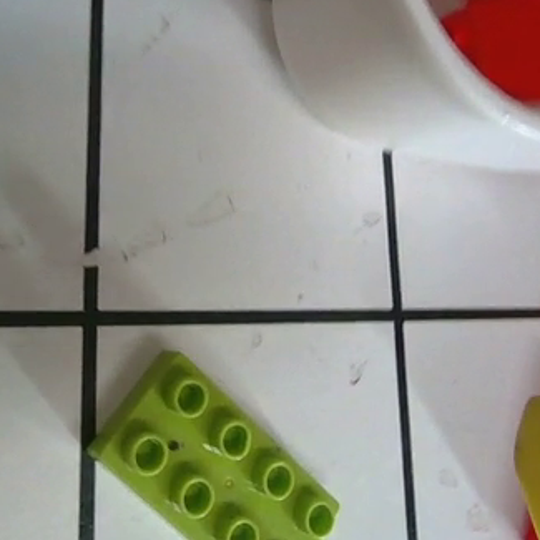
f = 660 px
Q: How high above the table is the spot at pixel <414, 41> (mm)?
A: 61 mm
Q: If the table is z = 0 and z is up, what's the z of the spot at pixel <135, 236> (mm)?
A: 0 mm
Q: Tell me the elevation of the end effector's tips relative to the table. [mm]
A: 73 mm
